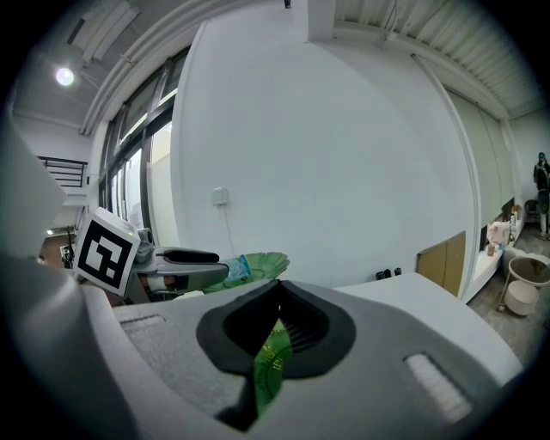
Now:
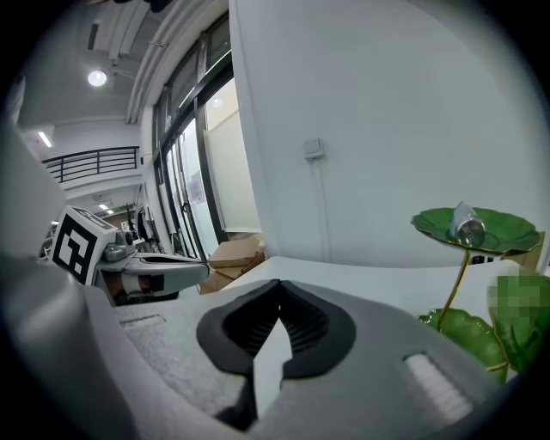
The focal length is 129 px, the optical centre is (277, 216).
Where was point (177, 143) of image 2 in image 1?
[123, 169]
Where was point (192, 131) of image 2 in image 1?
[137, 161]
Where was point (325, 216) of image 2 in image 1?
[231, 251]
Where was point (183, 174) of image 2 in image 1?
[125, 202]
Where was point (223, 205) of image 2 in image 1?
[160, 238]
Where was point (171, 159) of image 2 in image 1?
[116, 185]
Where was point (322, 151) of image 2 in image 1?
[226, 200]
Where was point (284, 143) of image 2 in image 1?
[200, 190]
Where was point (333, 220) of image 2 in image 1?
[238, 254]
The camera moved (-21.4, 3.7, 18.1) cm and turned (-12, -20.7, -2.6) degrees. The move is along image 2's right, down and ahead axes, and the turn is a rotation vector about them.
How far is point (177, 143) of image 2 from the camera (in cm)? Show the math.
Match in image 1: (123, 169)
Lens distortion: too large to triangulate
Estimated depth ≈ 170.7 cm
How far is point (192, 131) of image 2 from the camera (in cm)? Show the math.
Match in image 1: (137, 161)
Lens distortion: too large to triangulate
Estimated depth ≈ 145.2 cm
